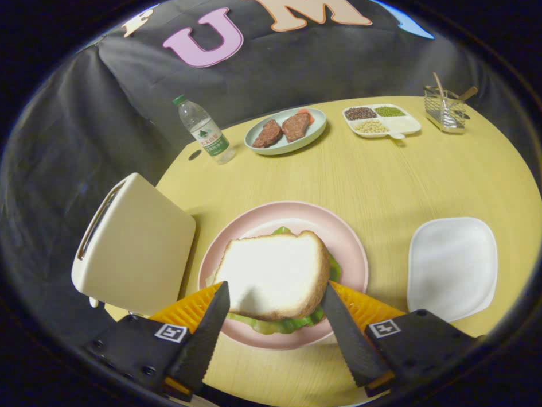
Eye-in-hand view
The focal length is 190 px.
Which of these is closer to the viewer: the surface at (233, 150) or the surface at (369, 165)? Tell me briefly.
Closer: the surface at (369, 165)
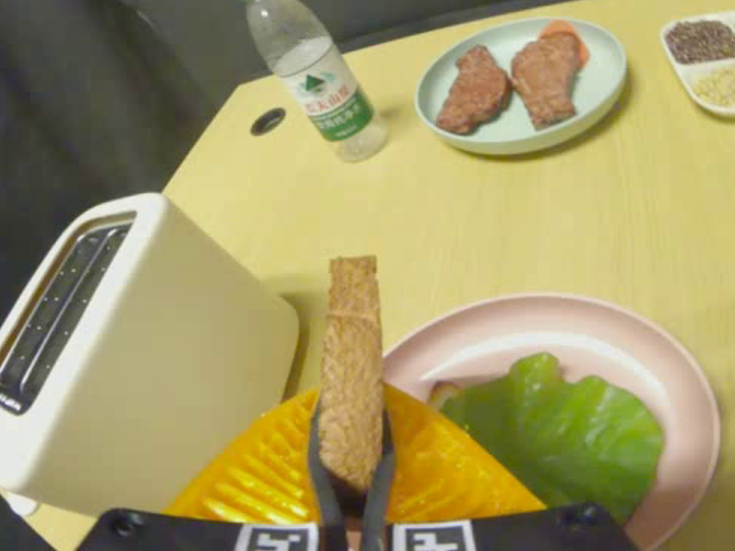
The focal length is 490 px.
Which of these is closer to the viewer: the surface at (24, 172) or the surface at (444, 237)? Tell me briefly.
Closer: the surface at (444, 237)
